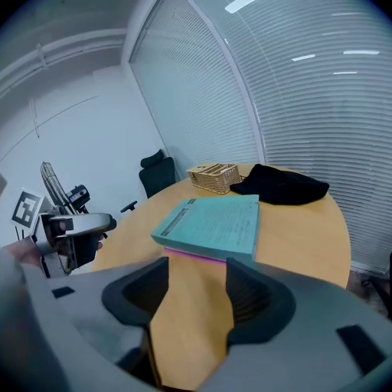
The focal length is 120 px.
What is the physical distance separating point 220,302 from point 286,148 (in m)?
0.69

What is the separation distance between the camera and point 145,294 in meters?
0.06

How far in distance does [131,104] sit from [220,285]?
1.79 metres

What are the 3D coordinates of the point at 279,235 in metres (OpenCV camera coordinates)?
(0.182, 0.086, 0.213)

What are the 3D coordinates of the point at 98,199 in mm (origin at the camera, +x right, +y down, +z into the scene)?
(-1169, 41, 1161)

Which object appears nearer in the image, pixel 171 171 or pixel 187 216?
pixel 187 216

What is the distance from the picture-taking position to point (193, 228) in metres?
0.25

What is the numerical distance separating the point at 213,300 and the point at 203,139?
3.053 feet

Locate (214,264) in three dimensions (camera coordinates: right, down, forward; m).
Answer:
(0.039, 0.144, 0.220)

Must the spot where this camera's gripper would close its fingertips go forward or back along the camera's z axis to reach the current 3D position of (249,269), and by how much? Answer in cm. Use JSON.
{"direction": "back", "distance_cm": 4.2}

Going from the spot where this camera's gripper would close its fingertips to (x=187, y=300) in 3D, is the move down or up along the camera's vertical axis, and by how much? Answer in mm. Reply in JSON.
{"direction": "down", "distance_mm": 137}

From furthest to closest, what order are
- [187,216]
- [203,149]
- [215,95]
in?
1. [203,149]
2. [215,95]
3. [187,216]

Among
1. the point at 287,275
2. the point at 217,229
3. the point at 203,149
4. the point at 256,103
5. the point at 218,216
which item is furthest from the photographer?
the point at 203,149

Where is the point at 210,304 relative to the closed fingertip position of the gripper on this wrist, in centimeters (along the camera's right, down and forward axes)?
(2.7, 12.7, 4.7)

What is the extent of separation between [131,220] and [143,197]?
2.980 ft

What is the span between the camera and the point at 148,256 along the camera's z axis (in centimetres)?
31.2

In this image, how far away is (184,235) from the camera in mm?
236

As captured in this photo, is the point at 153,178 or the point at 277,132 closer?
the point at 277,132

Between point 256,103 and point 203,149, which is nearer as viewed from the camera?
point 256,103

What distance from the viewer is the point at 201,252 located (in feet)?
0.69

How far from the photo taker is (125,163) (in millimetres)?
1266

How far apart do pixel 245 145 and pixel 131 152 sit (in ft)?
4.15

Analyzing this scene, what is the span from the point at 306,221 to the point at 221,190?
12.32 inches

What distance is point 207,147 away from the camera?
2.848ft

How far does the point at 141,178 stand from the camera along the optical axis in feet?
4.50

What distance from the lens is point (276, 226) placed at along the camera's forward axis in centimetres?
23.4

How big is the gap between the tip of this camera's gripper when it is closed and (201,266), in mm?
156
